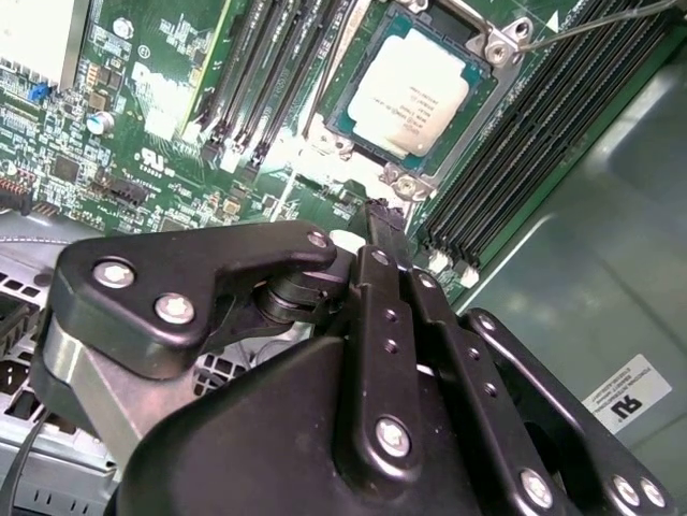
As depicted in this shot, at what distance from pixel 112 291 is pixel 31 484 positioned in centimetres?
22.5

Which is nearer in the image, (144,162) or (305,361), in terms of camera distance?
(305,361)

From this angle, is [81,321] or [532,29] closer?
[81,321]

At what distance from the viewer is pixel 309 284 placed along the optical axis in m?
0.111

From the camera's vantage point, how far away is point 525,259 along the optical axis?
0.714 feet

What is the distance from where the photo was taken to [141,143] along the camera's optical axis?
207 millimetres

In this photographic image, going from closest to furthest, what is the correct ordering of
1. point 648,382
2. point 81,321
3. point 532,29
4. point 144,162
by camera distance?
point 81,321 → point 648,382 → point 532,29 → point 144,162

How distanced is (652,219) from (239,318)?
158 millimetres

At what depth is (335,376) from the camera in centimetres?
7.9

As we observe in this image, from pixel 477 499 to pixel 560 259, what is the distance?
0.502ft

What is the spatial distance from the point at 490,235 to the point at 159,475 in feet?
0.683

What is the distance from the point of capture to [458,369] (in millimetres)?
88

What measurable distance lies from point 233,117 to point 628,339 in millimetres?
183

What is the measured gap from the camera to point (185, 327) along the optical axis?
69 millimetres

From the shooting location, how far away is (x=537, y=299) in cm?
19.7

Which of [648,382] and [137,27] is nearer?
[648,382]

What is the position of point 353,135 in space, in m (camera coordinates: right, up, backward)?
(0.005, 0.056, -0.197)

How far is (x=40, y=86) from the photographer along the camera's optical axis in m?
0.187

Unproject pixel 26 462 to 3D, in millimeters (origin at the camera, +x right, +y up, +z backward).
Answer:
(-157, -103, -208)

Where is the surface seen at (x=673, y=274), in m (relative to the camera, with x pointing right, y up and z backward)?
(0.113, -0.007, -0.143)

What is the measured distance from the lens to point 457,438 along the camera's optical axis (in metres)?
0.079

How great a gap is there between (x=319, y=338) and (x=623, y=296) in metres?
0.129

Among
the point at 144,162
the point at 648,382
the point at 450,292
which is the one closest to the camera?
the point at 648,382
